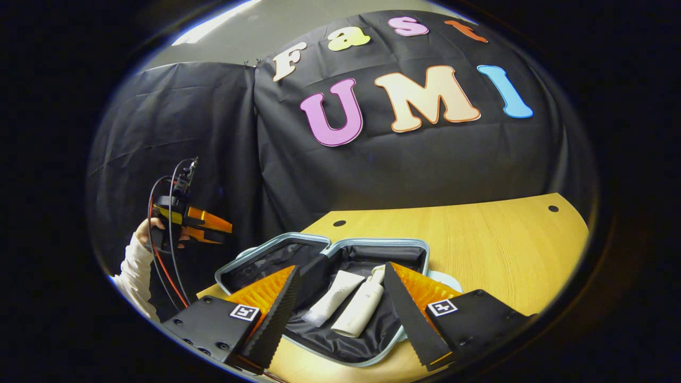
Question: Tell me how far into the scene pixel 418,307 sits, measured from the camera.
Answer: 6.9 cm

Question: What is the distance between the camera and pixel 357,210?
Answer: 82.4 cm

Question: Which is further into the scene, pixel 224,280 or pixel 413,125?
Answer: pixel 413,125

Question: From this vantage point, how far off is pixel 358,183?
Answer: 79.0 cm

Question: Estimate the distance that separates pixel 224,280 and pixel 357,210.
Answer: 66.1 cm

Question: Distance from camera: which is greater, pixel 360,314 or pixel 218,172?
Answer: pixel 218,172

